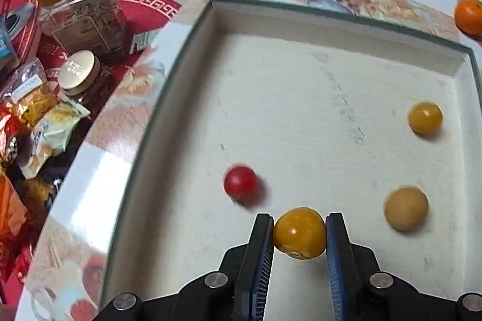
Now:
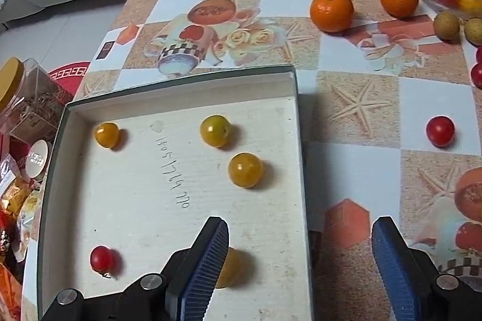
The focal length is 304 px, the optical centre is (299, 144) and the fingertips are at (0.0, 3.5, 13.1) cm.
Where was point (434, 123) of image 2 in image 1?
out of view
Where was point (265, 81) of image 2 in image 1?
[439, 53]
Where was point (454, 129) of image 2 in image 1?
out of view
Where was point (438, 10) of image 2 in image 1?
out of view
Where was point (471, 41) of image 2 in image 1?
out of view
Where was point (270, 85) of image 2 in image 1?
[440, 57]
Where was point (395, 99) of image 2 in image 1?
out of view
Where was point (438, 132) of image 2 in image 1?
out of view
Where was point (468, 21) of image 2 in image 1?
out of view
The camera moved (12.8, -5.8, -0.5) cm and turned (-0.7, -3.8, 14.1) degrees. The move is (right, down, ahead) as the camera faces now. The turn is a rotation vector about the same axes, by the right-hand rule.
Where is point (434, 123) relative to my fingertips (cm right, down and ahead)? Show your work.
In image 1: out of view, so can't triangulate
Estimated depth ≈ 19.6 cm
Right of the camera ≈ 9.3 cm
Down from the camera ≈ -1.4 cm
Offset = (right, down, depth) - fingertips = (9.3, -1.4, 19.6) - (0.0, 3.5, 13.1) = (9.3, -4.9, 6.5) cm
Would closing now pinch that exact spot? no
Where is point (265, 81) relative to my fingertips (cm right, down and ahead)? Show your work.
In image 1: (439, 53)
Lens distortion: too large to triangulate
Estimated depth ≈ 21.4 cm
Right of the camera = (x - centre x) × depth / focal length = (265 - 299) × 21.4 / 304 = -2.4 cm
Down from the camera = (y - centre y) × depth / focal length = (81 - 144) × 21.4 / 304 = -4.4 cm
Offset = (right, down, depth) - fingertips = (-2.4, -4.4, 21.4) - (0.0, 3.5, 13.1) = (-2.4, -7.9, 8.3) cm
Would closing now pinch that exact spot? no
